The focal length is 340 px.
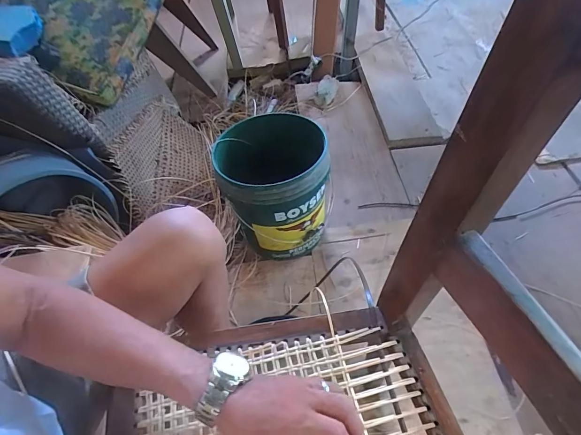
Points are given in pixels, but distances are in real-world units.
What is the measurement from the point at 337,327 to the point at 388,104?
49.06 inches

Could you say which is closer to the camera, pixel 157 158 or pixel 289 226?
pixel 289 226

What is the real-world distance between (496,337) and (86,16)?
1.17 m

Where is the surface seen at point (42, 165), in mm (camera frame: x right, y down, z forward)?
(-540, -114, 749)

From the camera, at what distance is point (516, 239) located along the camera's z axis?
100.3 centimetres

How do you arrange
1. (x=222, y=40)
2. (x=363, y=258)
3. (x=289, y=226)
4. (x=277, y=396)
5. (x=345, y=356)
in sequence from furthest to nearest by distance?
(x=222, y=40), (x=363, y=258), (x=289, y=226), (x=345, y=356), (x=277, y=396)

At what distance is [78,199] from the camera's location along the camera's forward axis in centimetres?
85.7

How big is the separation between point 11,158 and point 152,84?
1.721 feet

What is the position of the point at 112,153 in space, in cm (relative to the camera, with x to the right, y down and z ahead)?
(-45.3, -16.2, 87.6)

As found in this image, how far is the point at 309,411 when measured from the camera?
1.098ft

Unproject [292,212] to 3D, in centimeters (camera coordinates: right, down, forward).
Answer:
(0.5, -1.2, 84.9)

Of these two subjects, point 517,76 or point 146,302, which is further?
point 146,302

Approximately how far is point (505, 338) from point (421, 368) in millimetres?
188

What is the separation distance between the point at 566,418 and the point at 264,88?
1722mm

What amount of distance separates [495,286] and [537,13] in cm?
17.7

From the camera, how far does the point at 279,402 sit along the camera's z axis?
0.34 m

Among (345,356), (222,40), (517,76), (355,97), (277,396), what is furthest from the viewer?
(222,40)

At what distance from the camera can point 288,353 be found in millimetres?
442

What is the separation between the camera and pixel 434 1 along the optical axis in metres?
2.02

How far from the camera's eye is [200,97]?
1581mm

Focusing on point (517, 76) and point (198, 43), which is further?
point (198, 43)

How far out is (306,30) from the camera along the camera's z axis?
1.85m

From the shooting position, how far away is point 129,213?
0.92m
